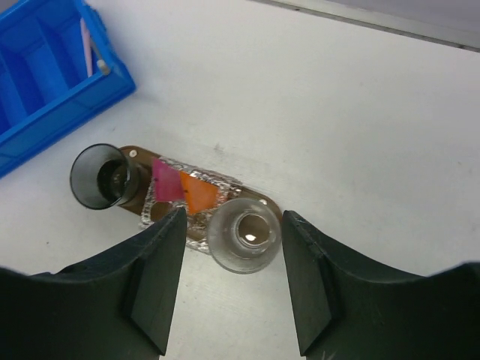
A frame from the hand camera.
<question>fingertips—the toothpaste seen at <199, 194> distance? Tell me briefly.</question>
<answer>Estimated at 0.172 m.</answer>
